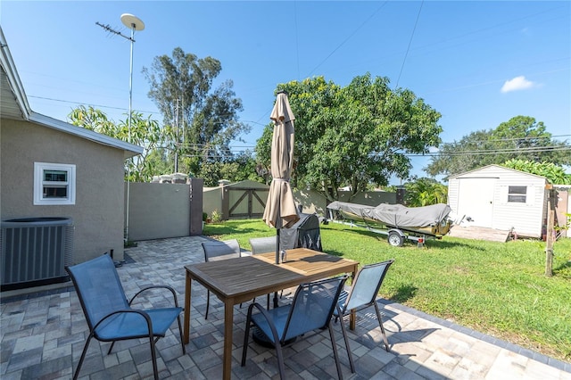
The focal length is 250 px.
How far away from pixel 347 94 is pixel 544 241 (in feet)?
33.7

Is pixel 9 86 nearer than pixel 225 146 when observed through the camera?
Yes

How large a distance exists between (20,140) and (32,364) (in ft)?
13.4

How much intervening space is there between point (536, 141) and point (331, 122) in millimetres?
35442

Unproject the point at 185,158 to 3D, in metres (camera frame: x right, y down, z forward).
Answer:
(-8.75, -2.76, 21.67)

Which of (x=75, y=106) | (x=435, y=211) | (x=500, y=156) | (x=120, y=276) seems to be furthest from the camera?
(x=500, y=156)

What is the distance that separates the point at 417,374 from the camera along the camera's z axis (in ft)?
7.66

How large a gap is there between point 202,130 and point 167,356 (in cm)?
2508

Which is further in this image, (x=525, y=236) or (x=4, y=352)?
(x=525, y=236)

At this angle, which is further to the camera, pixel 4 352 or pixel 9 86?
pixel 9 86

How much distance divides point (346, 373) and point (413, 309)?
6.35 feet

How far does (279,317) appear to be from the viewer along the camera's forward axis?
8.25 ft

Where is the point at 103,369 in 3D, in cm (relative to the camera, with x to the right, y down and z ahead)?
(-168, 166, 229)

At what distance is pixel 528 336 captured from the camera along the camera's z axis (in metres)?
3.03

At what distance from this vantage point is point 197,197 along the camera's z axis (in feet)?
30.7

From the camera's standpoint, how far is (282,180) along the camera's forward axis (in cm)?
311

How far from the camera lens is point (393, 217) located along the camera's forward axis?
8258 mm

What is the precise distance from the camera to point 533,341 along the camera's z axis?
295cm

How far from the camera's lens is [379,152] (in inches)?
476

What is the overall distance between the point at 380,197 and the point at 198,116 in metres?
19.3

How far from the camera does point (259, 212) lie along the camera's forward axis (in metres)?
15.4

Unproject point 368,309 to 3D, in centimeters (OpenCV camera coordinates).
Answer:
(124, 179, 370)

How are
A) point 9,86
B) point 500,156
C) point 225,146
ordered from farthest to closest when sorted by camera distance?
point 500,156 > point 225,146 > point 9,86
